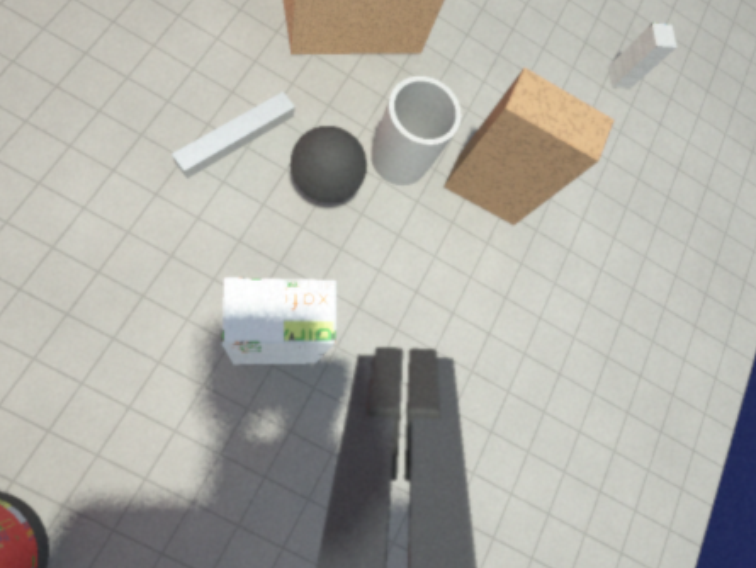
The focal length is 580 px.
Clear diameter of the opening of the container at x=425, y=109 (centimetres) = 3.4
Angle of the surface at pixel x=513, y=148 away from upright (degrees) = 0
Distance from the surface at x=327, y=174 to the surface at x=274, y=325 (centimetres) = 10.9
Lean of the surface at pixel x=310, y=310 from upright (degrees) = 90
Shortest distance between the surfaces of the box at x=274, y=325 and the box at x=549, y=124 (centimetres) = 11.4
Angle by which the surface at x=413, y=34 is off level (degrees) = 90
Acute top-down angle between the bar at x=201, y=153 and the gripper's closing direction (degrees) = 42
